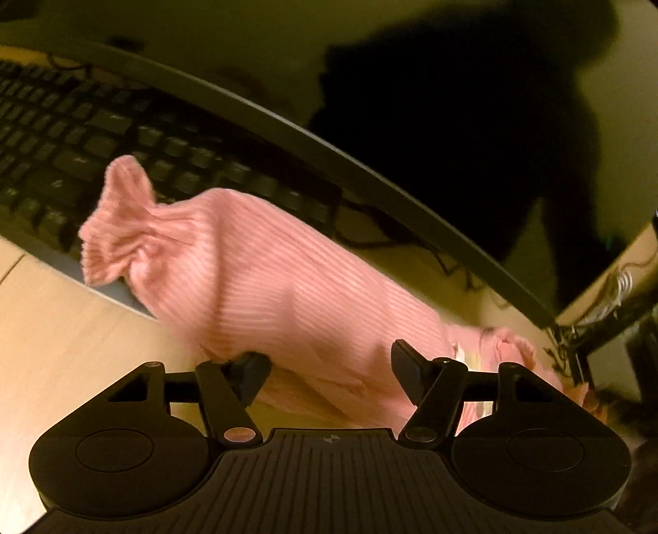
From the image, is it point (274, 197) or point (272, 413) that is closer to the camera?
point (272, 413)

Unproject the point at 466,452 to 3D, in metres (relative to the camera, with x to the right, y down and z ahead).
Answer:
(0.029, 0.035, 0.052)

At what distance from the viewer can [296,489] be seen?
0.149 feet

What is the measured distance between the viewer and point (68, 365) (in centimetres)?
12.2

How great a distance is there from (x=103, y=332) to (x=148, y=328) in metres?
0.028

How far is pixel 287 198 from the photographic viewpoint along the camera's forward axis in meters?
0.219

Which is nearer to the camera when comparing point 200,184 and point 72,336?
point 72,336

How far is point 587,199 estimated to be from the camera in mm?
153

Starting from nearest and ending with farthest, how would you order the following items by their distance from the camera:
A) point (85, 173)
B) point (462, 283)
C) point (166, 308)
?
point (166, 308) → point (85, 173) → point (462, 283)

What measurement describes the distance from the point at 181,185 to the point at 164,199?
0.054 ft

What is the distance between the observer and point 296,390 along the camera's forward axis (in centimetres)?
17.8

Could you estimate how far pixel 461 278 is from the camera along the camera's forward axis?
1.263 ft

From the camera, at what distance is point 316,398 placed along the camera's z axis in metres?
0.182

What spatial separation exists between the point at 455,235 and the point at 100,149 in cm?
24.8

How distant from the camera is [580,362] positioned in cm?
42.9

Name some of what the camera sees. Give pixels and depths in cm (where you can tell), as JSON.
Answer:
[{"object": "black keyboard", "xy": [73, 140], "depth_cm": 15.7}, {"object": "counter", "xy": [54, 329], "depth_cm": 12.7}, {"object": "pink ribbed garment", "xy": [267, 283]}]

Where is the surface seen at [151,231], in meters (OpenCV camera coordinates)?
(-0.070, -0.019, 0.114)

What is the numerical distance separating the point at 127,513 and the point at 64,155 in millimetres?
226
